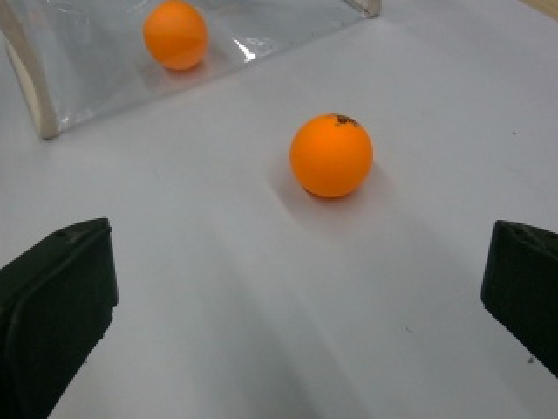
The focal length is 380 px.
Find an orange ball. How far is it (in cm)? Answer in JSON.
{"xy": [332, 154], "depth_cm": 16.8}
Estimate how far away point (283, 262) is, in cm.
17.5
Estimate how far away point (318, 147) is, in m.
0.170
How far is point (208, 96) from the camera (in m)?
0.239
